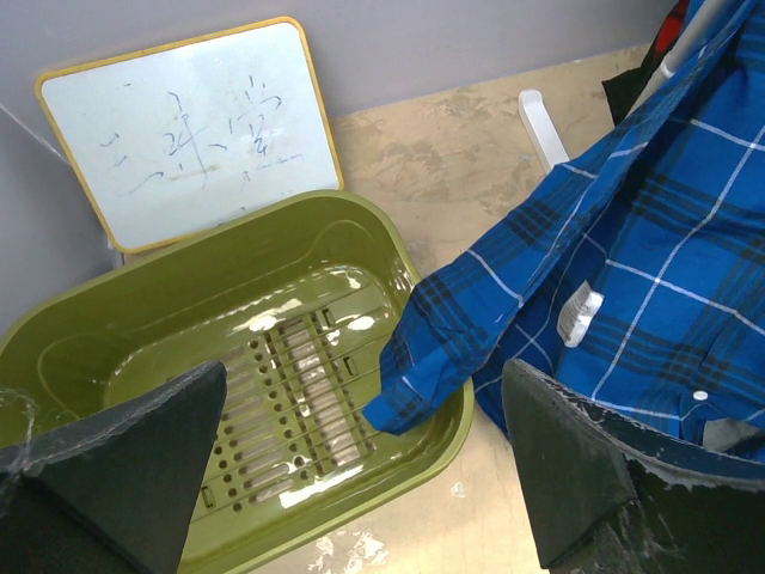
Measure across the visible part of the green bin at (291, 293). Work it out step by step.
Real span ~ 28.2 cm
Edges: (169, 248), (313, 537)
Apparent span = sqrt((313 - 169)**2 + (537 - 248)**2) = 323 px
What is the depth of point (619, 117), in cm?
65.4
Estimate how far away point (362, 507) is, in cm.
35.5
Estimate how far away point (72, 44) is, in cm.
48.0
